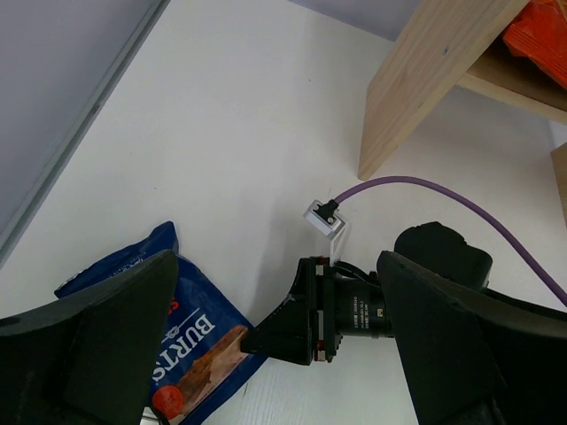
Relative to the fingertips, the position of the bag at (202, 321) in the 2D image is lower.
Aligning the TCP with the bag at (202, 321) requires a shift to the left.
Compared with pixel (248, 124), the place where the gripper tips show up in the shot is lower.
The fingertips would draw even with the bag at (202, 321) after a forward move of 67 mm.
